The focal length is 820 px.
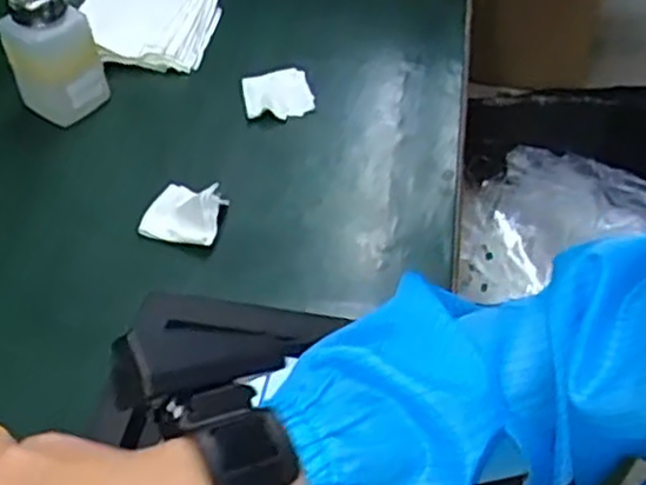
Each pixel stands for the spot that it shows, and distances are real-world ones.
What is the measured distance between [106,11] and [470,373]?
1.833 ft

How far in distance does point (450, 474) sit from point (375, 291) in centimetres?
21.1

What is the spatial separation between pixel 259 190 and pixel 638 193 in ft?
1.473

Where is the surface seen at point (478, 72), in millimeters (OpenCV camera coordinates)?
(316, -345, 1655)

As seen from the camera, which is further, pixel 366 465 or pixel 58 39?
pixel 58 39

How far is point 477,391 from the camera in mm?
323

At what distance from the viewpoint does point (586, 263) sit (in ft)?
1.143

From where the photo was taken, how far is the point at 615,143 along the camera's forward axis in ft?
2.750

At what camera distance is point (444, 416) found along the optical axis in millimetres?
318

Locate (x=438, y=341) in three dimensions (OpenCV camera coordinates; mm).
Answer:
(49, 42, 342)

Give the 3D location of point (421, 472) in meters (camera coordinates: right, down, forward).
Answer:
(0.040, 0.093, 0.326)

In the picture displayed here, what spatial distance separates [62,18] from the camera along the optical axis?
595 mm

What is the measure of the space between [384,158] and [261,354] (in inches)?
11.02

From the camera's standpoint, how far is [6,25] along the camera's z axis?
594 millimetres

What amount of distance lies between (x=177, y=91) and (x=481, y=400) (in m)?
0.430

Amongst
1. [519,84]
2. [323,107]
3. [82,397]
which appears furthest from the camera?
[519,84]

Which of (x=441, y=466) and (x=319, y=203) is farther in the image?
(x=319, y=203)

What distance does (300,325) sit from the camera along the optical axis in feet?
1.514

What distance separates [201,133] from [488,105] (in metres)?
0.358

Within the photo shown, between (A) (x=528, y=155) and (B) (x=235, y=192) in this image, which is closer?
(B) (x=235, y=192)

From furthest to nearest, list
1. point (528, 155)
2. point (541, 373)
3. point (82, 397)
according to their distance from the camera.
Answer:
point (528, 155), point (82, 397), point (541, 373)

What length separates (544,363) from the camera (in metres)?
0.349

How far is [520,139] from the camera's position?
0.860m
